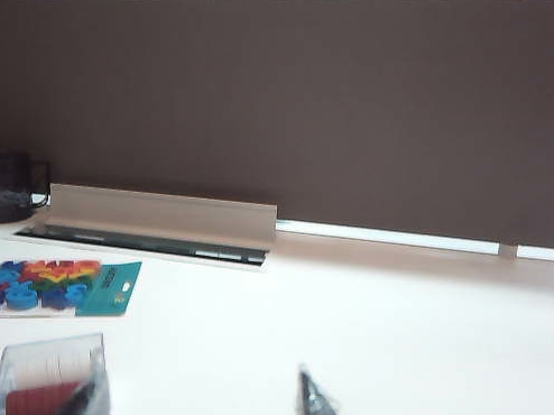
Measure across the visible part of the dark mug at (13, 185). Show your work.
True span ≈ 10.4 cm
Opposite edges: (11, 154), (16, 220)
Span in pixels = sqrt((16 - 11)^2 + (220 - 154)^2) = 66 px
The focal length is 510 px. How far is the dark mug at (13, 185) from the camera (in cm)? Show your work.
Depth = focal length * true span / span in pixels = 510 * 10.4 / 66 = 80.4 cm
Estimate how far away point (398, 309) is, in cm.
55.6
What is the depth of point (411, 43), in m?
0.66
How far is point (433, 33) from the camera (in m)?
0.65
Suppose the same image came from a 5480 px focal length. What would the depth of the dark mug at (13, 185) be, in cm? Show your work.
Depth = focal length * true span / span in pixels = 5480 * 10.4 / 66 = 863.5 cm
